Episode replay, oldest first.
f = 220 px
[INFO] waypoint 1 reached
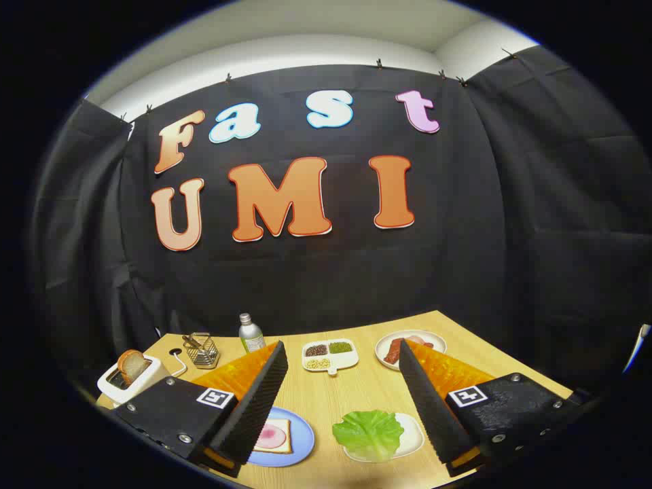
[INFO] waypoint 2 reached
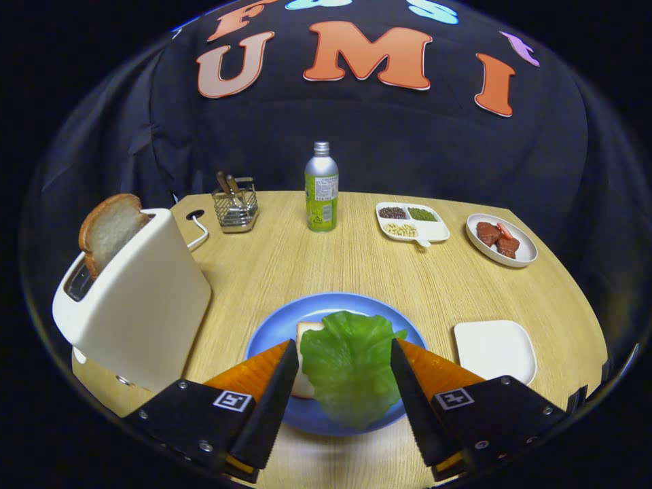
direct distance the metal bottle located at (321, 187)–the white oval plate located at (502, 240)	17.1 inches
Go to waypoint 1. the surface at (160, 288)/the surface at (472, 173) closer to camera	the surface at (472, 173)
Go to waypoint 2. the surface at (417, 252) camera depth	16.0 inches
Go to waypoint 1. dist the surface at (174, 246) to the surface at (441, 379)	39.6 inches
